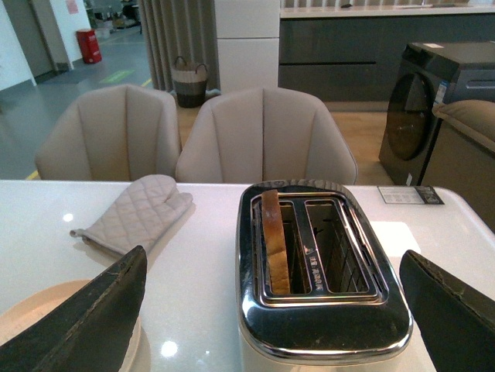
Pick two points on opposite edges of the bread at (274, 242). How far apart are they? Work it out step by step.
True size: about 2.0 cm
Endpoints: (265, 243), (285, 241)
Size in pixels = sqrt((285 - 265)^2 + (243 - 241)^2) = 20 px
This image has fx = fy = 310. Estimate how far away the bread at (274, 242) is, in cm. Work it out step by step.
Depth = focal length * true size / size in pixels = 310 * 2.0 / 20 = 31.0 cm
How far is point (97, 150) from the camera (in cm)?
100.1
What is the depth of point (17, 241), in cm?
61.6
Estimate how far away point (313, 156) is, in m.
0.897
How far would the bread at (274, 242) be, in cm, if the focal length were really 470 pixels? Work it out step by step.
Depth = focal length * true size / size in pixels = 470 * 2.0 / 20 = 47.0 cm
